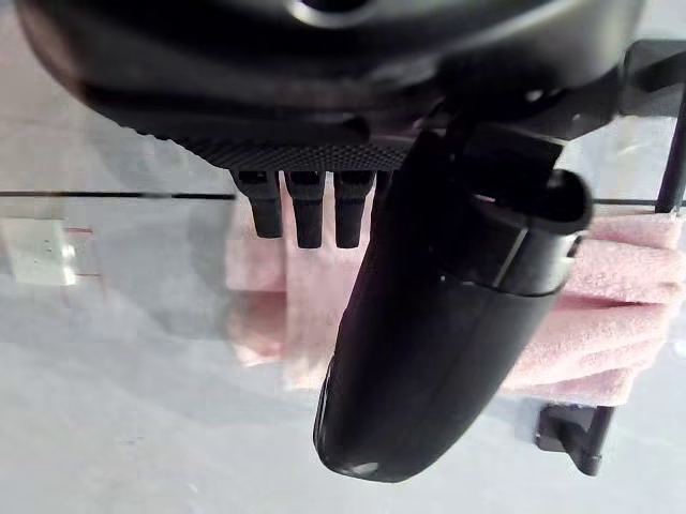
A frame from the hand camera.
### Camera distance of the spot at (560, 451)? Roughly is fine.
Around 38 cm.

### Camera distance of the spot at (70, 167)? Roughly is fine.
Around 40 cm.

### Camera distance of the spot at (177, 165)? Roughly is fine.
Around 37 cm.

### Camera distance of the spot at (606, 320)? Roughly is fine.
Around 25 cm.

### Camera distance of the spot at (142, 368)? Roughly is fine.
Around 46 cm.

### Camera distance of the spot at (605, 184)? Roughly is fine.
Around 31 cm.

